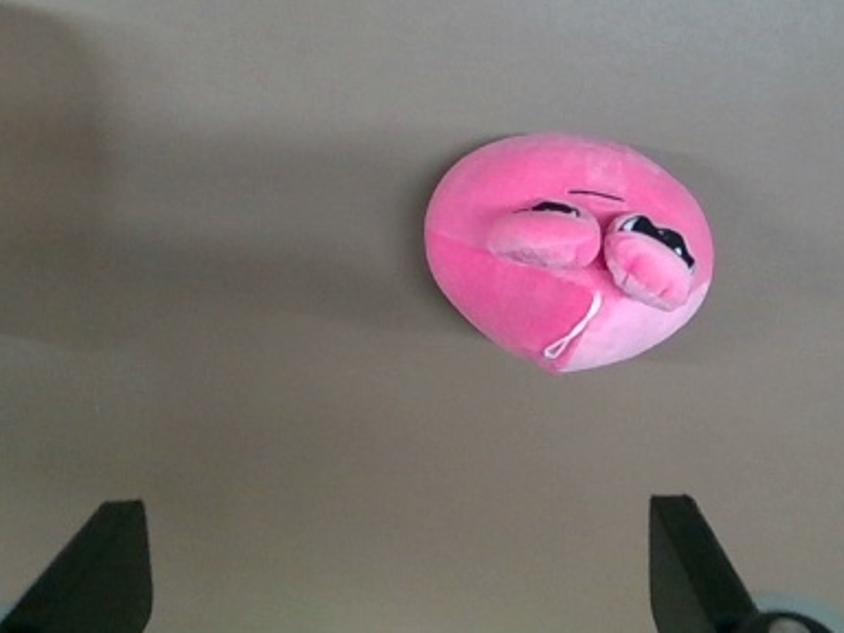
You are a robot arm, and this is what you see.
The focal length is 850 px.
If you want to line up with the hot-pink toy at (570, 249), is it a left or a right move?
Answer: Right.
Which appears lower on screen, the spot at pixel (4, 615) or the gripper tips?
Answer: The spot at pixel (4, 615).
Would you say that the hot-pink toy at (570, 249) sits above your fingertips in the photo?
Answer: Yes.
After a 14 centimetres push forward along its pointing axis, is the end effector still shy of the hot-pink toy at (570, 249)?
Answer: Yes.
